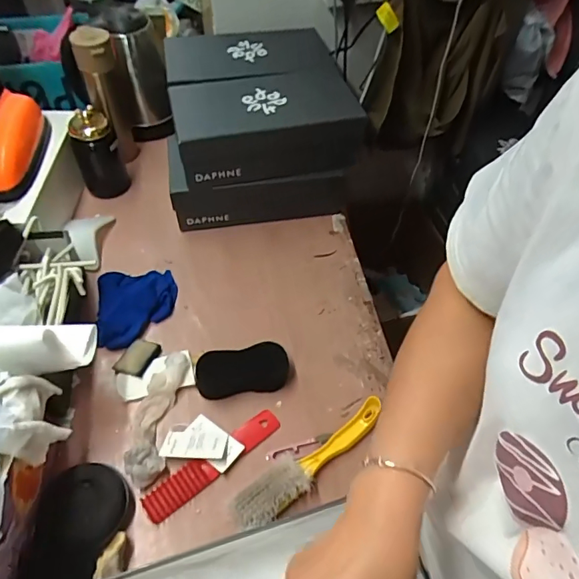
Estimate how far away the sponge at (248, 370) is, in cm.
65.6
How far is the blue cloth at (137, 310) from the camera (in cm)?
71.5
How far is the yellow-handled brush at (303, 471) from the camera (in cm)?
57.7
